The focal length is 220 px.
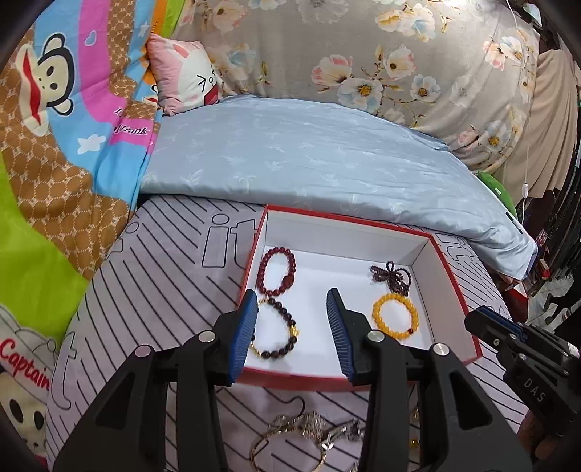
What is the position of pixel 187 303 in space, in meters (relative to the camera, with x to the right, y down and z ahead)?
(-0.110, 0.072, 0.212)

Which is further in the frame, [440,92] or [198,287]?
[440,92]

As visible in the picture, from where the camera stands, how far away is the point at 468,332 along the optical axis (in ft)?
0.513

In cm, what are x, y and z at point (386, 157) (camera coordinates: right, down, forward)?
(27.4, -22.4, 57.0)

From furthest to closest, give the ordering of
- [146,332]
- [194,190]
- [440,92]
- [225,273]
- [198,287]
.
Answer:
[440,92], [194,190], [225,273], [198,287], [146,332]

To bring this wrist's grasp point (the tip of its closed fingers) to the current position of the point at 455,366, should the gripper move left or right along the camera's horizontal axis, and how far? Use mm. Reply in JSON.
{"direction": "right", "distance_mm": 58}

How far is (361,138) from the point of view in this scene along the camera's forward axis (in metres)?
0.678

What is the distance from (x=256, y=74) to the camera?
2.709 ft

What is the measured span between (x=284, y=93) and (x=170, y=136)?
0.675 meters

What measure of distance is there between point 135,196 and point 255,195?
0.210 metres

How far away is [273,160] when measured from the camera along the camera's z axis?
16.35 inches

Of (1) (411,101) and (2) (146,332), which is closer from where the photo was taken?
(2) (146,332)

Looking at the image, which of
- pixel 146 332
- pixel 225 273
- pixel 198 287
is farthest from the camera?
pixel 225 273

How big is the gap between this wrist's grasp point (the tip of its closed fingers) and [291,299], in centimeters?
11.3

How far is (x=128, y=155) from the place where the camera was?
1.044ft

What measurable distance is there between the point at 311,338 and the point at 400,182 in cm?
40.7

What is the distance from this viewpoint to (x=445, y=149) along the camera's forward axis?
93.6 centimetres

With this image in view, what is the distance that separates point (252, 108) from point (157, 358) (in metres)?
0.891

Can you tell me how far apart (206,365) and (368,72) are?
1.142 m

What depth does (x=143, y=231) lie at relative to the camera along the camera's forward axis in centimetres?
27.5

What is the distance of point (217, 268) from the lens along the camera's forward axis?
0.835 ft

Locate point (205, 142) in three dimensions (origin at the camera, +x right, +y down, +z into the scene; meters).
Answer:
(-0.191, -0.210, 0.446)

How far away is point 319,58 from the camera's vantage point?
0.755 meters

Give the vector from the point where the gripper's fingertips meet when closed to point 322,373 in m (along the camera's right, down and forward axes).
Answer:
(0.030, 0.094, 0.050)

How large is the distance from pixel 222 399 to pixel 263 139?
51.7 centimetres

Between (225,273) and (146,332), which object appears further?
(225,273)

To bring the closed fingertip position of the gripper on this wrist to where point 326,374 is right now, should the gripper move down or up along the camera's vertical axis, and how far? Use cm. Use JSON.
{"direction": "down", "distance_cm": 9.6}
